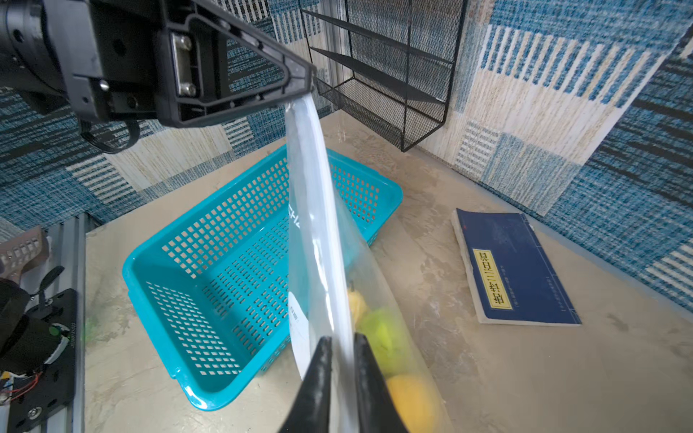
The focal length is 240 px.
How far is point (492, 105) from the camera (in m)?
0.447
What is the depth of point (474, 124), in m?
0.490
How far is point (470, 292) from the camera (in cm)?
37.5
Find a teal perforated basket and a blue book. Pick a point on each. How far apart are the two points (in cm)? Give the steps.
Teal perforated basket: at (205, 277), depth ≈ 42.5 cm
Blue book: at (518, 293), depth ≈ 35.4 cm
Offset across the image ≈ 49.4 cm
Depth offset = 42.5 - 35.4 = 7.1 cm
Distance = √(offset across the image² + depth offset²) = √(49.4² + 7.1²) = 49.9 cm
